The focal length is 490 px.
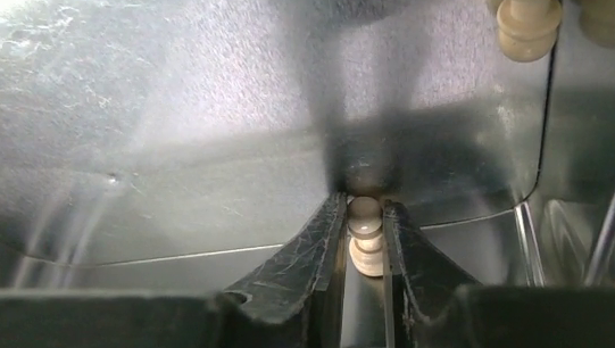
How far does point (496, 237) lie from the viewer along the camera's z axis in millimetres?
157

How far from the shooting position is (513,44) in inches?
3.40

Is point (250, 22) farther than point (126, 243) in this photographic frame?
No

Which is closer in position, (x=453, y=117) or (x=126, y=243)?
(x=453, y=117)

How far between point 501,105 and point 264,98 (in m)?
0.060

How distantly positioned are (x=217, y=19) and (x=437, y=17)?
0.046 meters

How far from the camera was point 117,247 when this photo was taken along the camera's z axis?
0.189m

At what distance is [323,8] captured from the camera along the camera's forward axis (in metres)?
0.099

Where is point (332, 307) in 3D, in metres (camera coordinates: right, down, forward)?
(0.005, 0.025, 0.096)

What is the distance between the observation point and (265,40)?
0.351 ft

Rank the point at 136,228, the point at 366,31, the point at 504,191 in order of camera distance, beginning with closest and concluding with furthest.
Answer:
the point at 366,31
the point at 504,191
the point at 136,228

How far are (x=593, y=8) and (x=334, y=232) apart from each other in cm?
6.9

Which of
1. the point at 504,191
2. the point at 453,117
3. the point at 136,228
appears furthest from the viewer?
the point at 136,228

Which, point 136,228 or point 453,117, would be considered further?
point 136,228

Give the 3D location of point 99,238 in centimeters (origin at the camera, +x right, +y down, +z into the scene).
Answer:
(-7.2, 2.2, 18.4)

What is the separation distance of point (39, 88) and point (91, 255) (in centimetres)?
9.1

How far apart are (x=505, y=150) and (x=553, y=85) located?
0.095ft

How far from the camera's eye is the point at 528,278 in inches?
5.70

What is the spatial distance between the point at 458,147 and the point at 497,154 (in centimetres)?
1.2

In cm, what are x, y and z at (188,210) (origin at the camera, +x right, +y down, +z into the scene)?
(-3.8, 1.2, 16.7)

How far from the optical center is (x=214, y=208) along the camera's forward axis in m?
0.166

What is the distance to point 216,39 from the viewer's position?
4.24 inches

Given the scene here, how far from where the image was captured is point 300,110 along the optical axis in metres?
0.125
